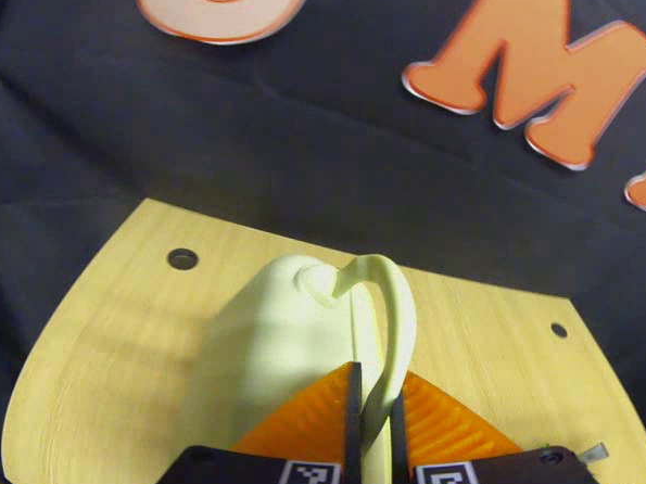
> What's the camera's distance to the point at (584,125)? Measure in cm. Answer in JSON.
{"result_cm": 37.7}
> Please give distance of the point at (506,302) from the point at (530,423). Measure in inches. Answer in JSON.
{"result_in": 12.6}
